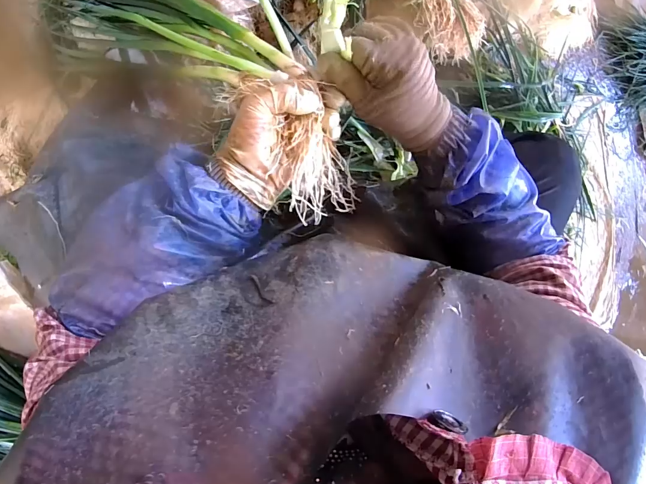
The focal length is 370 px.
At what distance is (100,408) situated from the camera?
0.527 feet

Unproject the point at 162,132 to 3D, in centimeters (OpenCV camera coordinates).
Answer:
(-23.8, -16.2, 49.5)

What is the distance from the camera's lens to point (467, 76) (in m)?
0.73

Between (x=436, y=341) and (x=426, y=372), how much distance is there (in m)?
0.02

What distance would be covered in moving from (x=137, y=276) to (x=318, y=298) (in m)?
0.14

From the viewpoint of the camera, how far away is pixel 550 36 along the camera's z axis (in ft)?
2.57

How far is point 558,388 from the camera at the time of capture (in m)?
0.16

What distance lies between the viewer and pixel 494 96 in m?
0.69

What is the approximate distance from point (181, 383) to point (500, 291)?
205mm

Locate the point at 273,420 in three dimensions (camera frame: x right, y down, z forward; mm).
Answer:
(-23, 97, 181)

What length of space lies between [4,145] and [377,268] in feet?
2.51

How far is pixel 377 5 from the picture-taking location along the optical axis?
51.0 cm

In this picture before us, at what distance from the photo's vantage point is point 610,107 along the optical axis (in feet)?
3.06

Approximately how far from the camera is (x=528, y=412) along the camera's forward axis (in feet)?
0.52

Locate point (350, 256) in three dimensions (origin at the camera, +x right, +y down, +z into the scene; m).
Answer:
(0.021, 0.011, 0.283)

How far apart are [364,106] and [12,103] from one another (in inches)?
27.05

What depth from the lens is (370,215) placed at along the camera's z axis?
0.47 meters
